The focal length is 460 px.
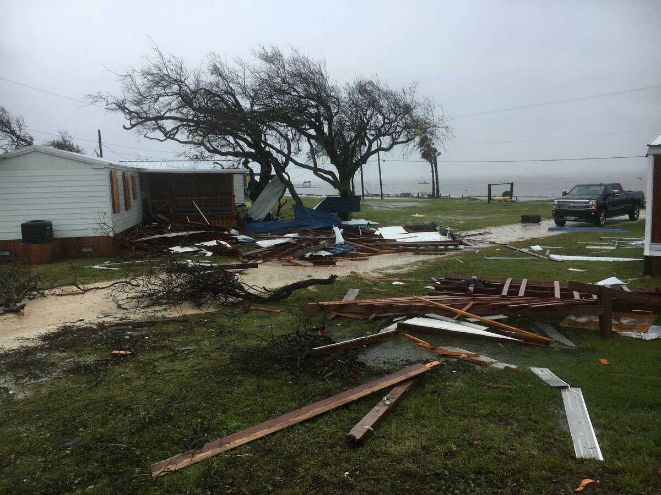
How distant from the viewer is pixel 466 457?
11.4ft

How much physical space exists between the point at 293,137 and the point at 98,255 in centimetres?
1385

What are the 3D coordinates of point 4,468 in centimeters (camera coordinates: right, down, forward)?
(-248, 169, 348)

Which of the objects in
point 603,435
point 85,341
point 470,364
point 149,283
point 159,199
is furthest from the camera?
point 159,199

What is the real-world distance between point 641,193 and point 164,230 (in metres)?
21.2

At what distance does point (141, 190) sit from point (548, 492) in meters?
18.8

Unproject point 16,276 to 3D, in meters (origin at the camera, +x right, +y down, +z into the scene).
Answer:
(-6.55, 0.62, 9.55)

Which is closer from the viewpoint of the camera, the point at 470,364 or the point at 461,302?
the point at 470,364

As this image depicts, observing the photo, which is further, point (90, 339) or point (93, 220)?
point (93, 220)

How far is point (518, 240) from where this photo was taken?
1591cm

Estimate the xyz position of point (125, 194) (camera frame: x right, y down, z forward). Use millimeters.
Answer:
(-7046, -1811, 15734)

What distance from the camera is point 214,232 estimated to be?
16141 millimetres

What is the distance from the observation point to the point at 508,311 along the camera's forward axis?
656cm

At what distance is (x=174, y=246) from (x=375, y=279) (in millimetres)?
7557

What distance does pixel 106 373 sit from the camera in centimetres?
529

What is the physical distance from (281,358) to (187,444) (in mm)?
1766

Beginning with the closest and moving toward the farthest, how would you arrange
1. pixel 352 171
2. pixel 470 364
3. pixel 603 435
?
pixel 603 435 < pixel 470 364 < pixel 352 171

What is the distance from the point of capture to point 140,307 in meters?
8.11

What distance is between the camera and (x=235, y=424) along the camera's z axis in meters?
4.05

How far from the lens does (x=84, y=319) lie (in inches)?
295

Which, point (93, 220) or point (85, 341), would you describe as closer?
point (85, 341)

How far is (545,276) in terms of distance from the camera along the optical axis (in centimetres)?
968

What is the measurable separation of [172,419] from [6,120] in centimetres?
4174
